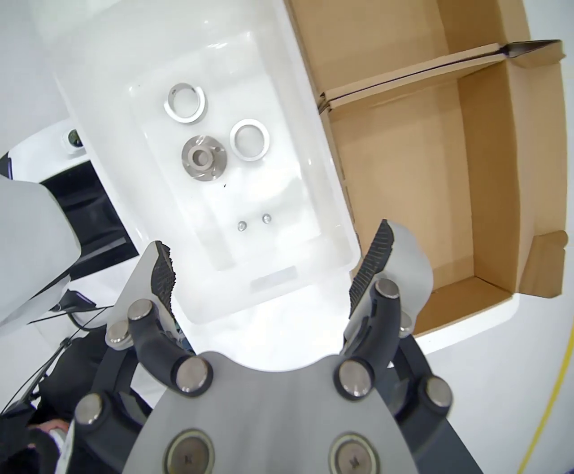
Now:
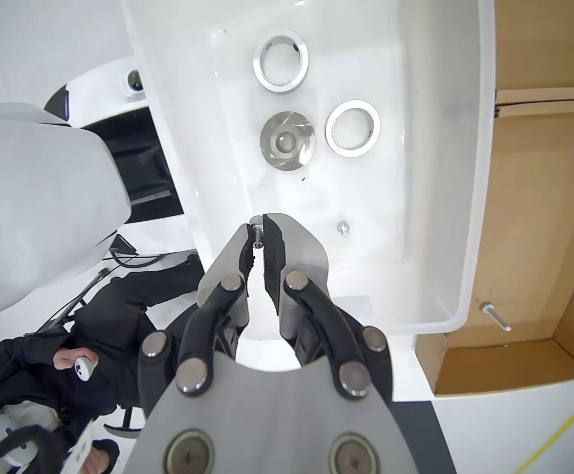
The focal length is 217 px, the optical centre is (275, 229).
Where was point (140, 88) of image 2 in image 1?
[80, 144]
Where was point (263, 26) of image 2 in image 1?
[167, 79]
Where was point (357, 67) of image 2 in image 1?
[242, 97]
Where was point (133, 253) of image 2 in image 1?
[93, 308]
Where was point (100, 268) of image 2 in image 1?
[60, 339]
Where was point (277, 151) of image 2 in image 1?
[195, 165]
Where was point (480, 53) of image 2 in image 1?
[294, 70]
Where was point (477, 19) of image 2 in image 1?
[286, 50]
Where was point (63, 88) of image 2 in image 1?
[6, 155]
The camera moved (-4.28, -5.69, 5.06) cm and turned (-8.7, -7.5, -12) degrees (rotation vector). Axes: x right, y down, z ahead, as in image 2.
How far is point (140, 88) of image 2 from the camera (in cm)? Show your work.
Match in image 1: (80, 144)
Lens distortion: too large to triangulate
Depth by eye ≈ 51.6 cm
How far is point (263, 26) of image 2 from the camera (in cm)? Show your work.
Match in image 1: (167, 79)
Lens distortion: too large to triangulate
Depth by eye ≈ 18.2 cm
